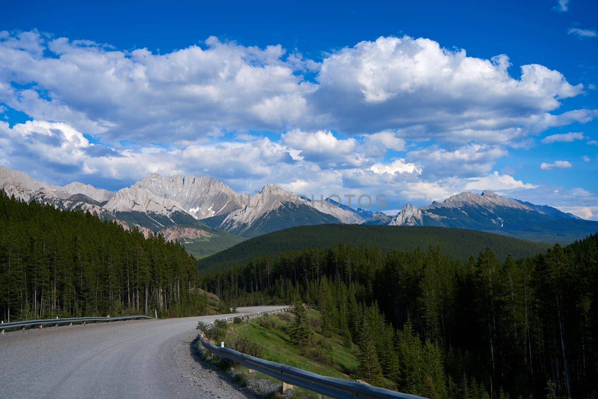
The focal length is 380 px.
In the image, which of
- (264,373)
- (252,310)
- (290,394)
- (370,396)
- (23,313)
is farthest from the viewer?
(252,310)

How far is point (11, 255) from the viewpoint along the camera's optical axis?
52.0 m

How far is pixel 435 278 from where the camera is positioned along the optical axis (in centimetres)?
6600

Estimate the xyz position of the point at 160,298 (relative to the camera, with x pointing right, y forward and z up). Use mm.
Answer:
(-28022, 77375, -20043)

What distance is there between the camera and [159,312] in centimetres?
6028

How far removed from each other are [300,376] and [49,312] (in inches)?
1884

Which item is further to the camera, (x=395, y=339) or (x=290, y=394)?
(x=395, y=339)

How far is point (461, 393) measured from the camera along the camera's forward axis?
4241 centimetres

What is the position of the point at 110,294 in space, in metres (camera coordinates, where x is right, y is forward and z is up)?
(-29.91, 60.78, -15.15)

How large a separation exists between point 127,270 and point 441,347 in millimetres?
52802

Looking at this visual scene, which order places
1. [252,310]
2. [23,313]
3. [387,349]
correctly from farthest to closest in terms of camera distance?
[252,310]
[387,349]
[23,313]

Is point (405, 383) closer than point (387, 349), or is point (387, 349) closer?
point (405, 383)

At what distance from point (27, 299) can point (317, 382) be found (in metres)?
62.1

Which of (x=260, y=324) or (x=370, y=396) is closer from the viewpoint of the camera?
(x=370, y=396)

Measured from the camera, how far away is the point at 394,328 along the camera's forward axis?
79125mm

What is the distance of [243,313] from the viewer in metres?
61.1

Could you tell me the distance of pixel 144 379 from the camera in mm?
11805

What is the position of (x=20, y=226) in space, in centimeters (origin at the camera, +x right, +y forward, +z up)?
(-4978, 6831, -487)

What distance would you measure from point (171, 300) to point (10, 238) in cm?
3052

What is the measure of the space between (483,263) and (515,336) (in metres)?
10.9

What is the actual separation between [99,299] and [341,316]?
4222 centimetres

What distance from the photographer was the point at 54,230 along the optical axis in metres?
68.1

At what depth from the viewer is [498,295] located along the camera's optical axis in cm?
4938
